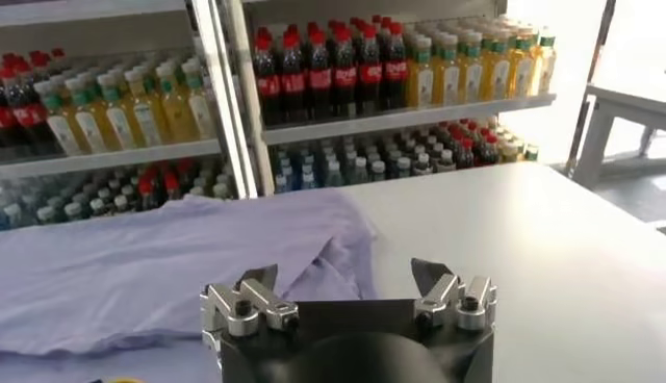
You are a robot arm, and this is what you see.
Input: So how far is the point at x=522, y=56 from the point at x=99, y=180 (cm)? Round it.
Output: 138
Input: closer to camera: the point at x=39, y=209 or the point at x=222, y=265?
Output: point at x=222, y=265
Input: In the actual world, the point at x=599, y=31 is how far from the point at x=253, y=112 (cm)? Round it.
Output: 91
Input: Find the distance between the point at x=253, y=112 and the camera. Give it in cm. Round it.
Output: 91
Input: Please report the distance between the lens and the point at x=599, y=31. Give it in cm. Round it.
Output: 86
